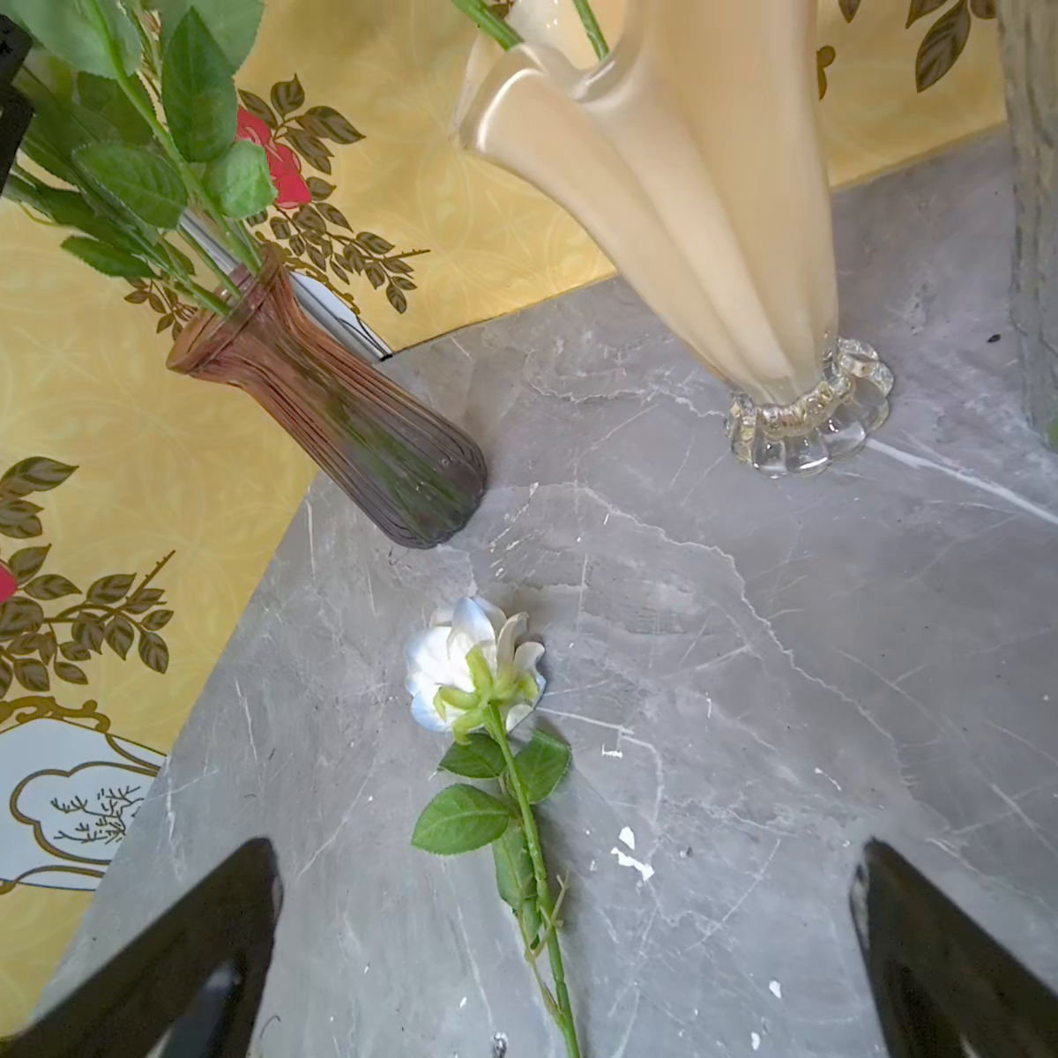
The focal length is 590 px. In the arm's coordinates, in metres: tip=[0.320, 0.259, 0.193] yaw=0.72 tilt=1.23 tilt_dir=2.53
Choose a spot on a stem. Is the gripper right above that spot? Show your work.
Stem: at (540, 878)
Spot straight below the gripper: (844, 979)
Offset right in the picture ~ -0.120 m
Offset up in the picture ~ 0.039 m
Picture right, in the arm's axes = (cos(yaw), sin(yaw)) = (cos(0.72), sin(0.72)) = (0.752, 0.659)
Picture up, in the arm's axes = (-sin(yaw), cos(yaw)) = (-0.659, 0.752)
Move = offset right * picture right + offset up * picture up = -0.120 * (0.752, 0.659) + 0.039 * (-0.659, 0.752) = (-0.116, -0.050) m
Target = tip + move = (0.320, 0.259) + (-0.116, -0.050) = (0.204, 0.209) m
Length of the move = sqrt((-0.116)**2 + (-0.050)**2) = 0.126 m
Lined up (within 0.02 m)? 0.126 >= 0.02, so no
